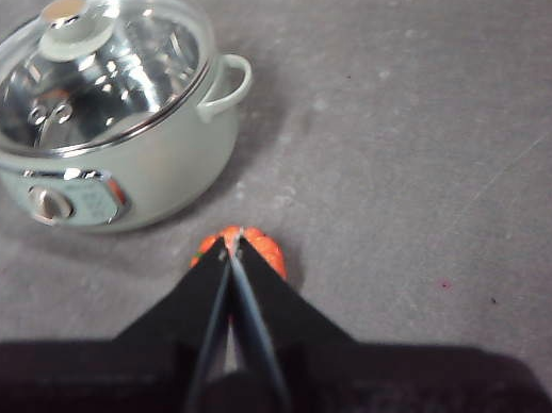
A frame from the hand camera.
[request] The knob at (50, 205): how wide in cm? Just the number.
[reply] 3.8
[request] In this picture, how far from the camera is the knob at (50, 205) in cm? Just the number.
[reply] 41.2
